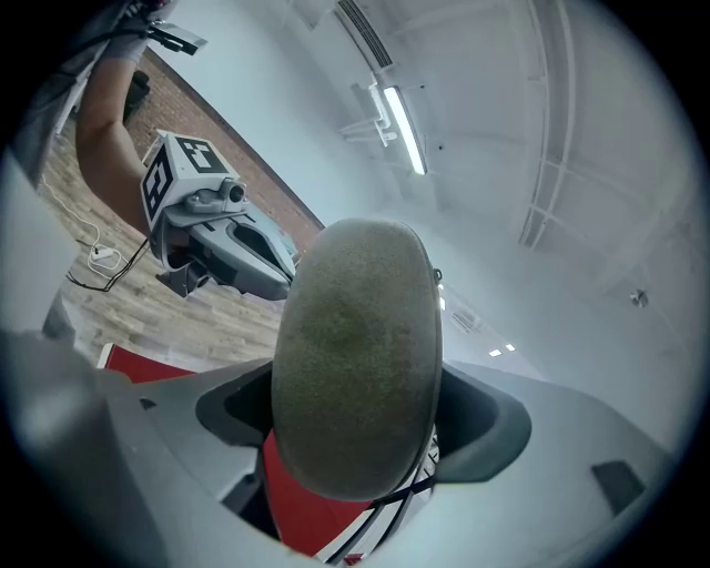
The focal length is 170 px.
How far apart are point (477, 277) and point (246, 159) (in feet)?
14.256

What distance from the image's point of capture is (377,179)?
358.9cm

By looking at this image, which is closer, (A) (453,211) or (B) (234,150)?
(B) (234,150)

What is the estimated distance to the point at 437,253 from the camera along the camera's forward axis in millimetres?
2790

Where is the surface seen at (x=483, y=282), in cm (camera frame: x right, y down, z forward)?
(196.0, 5.7, 219.5)

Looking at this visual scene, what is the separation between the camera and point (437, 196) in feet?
9.453

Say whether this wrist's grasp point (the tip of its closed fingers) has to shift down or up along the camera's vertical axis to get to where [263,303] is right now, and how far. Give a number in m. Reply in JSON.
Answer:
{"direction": "down", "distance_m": 0.330}

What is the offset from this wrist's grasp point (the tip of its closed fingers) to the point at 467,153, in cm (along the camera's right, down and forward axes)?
(158.9, -181.0, 165.0)

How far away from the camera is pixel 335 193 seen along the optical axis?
133.26 inches

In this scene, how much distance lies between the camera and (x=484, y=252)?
233.8 cm

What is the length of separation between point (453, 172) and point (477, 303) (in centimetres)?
211.6

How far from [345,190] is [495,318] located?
3.658 m

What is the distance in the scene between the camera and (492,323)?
192.2 cm

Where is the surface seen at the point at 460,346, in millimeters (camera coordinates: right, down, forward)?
(4634, 2982, 6312)

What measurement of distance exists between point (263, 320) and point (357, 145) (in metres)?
3.647

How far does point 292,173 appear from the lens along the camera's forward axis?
2766 millimetres

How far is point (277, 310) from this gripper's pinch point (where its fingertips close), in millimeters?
2808

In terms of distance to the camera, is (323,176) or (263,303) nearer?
(263,303)

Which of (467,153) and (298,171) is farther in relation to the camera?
(298,171)

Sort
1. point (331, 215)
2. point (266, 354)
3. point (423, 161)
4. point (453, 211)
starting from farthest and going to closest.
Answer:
point (331, 215)
point (453, 211)
point (423, 161)
point (266, 354)

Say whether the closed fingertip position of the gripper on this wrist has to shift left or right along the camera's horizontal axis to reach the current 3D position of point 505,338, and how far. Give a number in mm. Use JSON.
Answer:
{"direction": "right", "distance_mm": 2038}

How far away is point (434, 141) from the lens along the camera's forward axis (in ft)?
6.569

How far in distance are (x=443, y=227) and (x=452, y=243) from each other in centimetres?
40.8

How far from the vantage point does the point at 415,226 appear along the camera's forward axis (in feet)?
10.810

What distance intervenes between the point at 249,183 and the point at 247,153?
0.543m

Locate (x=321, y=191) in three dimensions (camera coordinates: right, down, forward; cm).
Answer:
(-70.3, -181.9, 322.1)

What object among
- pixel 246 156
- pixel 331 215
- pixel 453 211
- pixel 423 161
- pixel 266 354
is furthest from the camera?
pixel 331 215
